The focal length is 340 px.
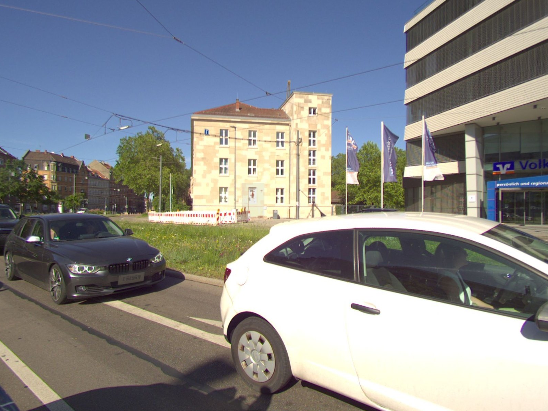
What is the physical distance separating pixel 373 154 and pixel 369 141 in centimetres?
436

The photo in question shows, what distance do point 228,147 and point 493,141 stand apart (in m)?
26.9

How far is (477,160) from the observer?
29576mm

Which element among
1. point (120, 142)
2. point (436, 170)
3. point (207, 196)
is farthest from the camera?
point (120, 142)

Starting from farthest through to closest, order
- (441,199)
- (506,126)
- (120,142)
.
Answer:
(120,142) > (441,199) > (506,126)

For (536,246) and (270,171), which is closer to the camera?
(536,246)

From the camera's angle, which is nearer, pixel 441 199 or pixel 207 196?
pixel 441 199

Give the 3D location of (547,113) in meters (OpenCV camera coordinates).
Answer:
(20.18, -6.64, 26.81)

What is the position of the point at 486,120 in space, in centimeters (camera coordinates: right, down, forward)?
(1685, -664, 2852)

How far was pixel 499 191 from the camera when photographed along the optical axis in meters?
30.1

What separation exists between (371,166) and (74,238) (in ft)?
232

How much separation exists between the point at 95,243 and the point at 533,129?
111 feet

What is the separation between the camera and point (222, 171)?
138 ft

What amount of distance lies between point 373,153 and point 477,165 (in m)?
39.2

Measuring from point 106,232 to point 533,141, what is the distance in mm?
32977

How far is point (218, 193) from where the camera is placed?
41.6 metres

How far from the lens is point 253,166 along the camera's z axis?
44566 millimetres

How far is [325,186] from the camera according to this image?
43360 millimetres

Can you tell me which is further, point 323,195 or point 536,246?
point 323,195

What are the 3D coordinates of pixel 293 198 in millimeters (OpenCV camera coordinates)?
(2363, -876, 42333)

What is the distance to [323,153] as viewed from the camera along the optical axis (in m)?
43.4

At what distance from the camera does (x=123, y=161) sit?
62.2 metres

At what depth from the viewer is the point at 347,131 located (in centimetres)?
2507
